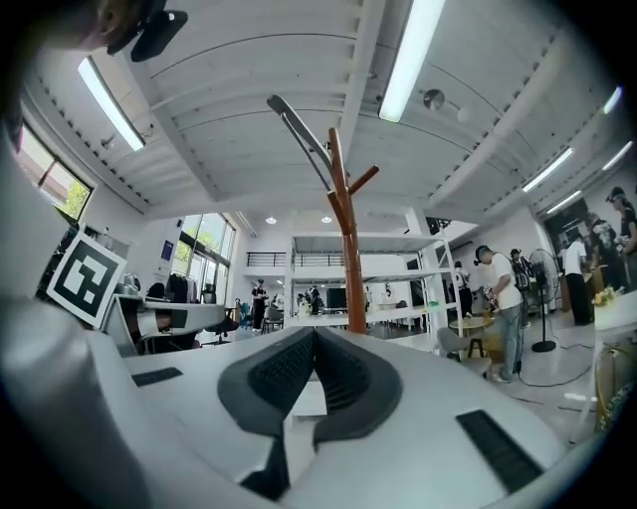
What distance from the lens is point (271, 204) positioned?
2.29m

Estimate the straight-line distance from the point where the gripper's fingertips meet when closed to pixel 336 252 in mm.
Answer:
1980

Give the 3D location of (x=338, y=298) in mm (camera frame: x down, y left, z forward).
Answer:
(1095, -484, 3407)

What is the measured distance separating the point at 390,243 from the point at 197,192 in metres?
3.24

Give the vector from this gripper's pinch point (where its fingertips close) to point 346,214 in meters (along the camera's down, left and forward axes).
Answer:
(-0.133, -0.068, 0.202)

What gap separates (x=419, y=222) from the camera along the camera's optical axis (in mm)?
2249

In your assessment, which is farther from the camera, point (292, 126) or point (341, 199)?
point (341, 199)

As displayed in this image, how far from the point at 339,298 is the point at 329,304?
0.27 m

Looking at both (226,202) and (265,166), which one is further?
(226,202)

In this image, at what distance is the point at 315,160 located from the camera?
180.7cm

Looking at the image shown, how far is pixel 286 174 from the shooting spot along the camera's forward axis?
2.02m

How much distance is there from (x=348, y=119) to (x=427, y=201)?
88.57 inches

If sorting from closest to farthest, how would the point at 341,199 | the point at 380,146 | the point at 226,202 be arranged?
the point at 341,199 → the point at 380,146 → the point at 226,202

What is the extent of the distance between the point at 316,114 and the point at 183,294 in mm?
4716

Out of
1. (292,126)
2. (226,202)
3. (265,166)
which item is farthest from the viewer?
(226,202)

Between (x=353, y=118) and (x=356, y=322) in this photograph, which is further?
(x=353, y=118)

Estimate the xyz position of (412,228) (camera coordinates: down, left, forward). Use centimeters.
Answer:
(-42.0, -164.9, 235.8)

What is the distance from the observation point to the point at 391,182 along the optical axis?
216.7cm

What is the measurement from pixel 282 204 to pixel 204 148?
1371 mm

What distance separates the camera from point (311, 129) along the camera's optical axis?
1391 millimetres

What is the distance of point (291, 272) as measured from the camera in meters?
1.37

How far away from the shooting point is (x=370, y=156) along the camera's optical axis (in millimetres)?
1734

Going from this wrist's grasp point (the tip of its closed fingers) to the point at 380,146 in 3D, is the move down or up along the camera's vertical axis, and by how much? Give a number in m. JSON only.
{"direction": "up", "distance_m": 1.377}

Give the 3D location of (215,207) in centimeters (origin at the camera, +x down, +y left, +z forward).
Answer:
(-78.0, 178.1, 225.4)

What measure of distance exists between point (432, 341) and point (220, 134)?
348.2 centimetres

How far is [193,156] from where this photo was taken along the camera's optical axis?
4.726 feet

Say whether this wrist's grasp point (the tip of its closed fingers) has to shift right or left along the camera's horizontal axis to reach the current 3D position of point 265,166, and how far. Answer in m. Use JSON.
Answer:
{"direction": "left", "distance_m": 0.724}
